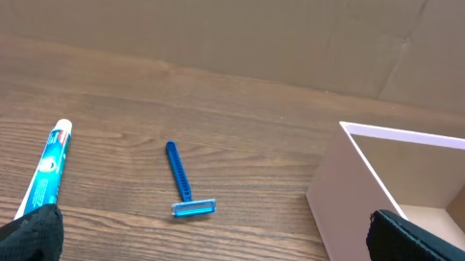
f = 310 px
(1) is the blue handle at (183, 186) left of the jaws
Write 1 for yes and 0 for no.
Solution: 1
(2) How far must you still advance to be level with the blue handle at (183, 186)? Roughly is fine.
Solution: About 0.19 m
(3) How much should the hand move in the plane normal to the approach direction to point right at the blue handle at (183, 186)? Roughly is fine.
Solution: Left: 0.04 m / down: 0.14 m
